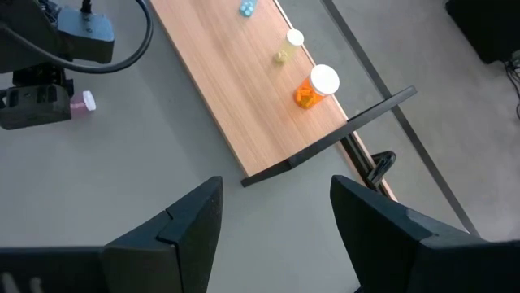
Question: In the image, to move the small yellowish bottle at pixel (293, 41) to the orange bottle at pixel (318, 86), is the direction down or up?
Answer: Down

Question: Please indicate whether the orange bottle at pixel (318, 86) is to the left or right of the robot's gripper in the image.
Answer: Right

Question: In the frame, are the gripper jaws left or right of the small yellowish bottle at pixel (293, 41)?
Answer: Left

